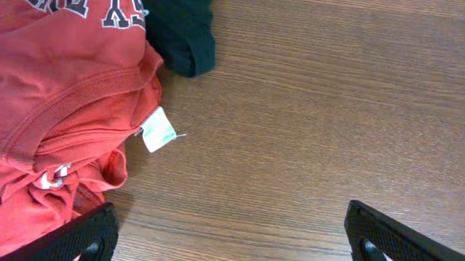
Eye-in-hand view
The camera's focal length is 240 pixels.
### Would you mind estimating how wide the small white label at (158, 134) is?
Approximately 30 mm.

